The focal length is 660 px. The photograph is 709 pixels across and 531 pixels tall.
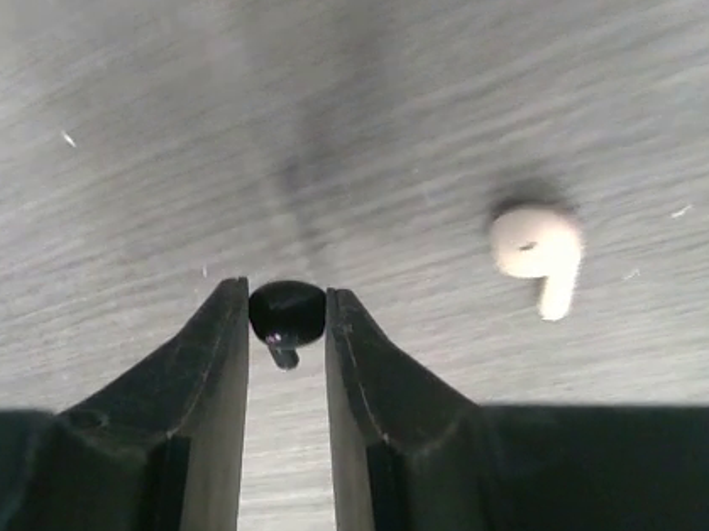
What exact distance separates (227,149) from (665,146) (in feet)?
0.31

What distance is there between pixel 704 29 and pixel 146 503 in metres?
0.12

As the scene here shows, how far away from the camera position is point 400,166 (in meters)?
0.15

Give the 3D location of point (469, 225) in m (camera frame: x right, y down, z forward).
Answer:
(0.026, -0.009, 0.156)

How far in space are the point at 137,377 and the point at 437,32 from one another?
0.287 feet

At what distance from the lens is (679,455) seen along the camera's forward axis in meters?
0.04

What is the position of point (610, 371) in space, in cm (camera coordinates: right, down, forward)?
(6.4, 2.6, 17.5)

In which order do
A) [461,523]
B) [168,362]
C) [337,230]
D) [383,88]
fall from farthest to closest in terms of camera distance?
[337,230]
[383,88]
[168,362]
[461,523]

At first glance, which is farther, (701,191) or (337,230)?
(337,230)

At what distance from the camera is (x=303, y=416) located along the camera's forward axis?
8.16 inches

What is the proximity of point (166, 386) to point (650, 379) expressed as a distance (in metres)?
0.13

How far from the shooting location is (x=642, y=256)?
0.15 meters

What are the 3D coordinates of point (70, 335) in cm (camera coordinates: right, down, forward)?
(-9.1, 2.2, 20.6)

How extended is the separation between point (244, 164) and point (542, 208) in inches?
2.70

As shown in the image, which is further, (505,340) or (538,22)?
(505,340)

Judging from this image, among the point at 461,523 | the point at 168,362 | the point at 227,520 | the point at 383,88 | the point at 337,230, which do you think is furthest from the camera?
the point at 337,230

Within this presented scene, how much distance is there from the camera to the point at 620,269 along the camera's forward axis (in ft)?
0.51

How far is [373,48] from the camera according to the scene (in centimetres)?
13.5

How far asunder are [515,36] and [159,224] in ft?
0.33

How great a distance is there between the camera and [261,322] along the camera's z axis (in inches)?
5.78

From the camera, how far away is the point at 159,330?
0.644 feet

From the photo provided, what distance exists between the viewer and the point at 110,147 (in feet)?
0.53

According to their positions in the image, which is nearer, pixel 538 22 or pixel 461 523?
pixel 461 523
